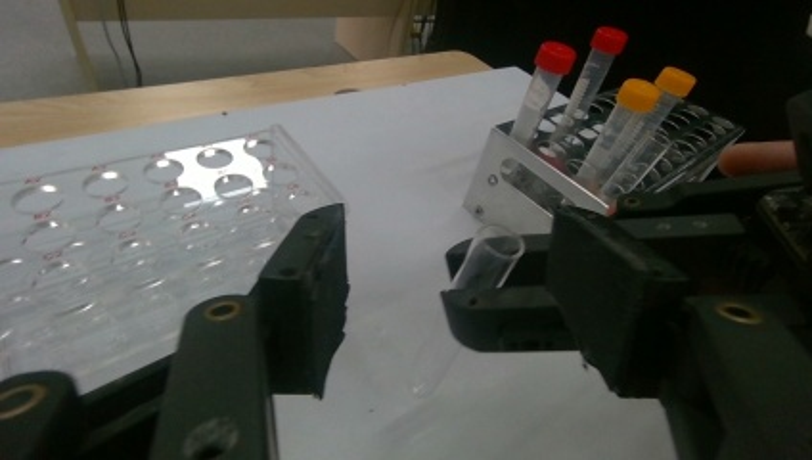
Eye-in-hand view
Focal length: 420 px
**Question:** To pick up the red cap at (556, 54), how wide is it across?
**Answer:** I'd estimate 2.0 cm.

